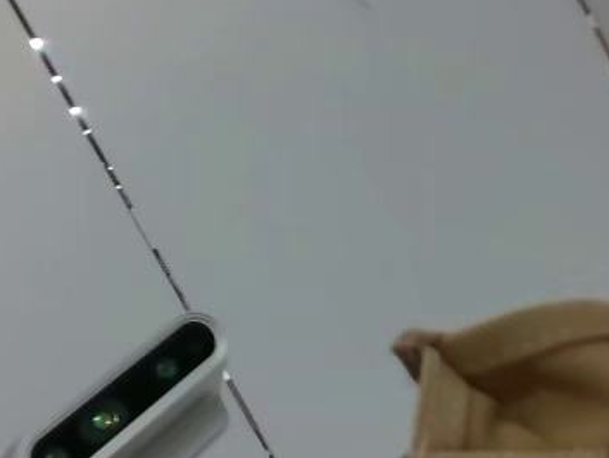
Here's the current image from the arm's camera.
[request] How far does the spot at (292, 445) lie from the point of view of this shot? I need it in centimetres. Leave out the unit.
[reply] 80.1
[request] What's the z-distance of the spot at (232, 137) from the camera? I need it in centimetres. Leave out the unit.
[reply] 81.0
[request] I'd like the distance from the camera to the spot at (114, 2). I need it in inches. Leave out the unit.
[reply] 31.5
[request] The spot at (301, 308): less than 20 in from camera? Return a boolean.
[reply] False
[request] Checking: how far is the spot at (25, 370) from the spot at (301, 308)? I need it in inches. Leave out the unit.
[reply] 8.2
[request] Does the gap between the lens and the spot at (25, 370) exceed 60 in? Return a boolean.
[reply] False
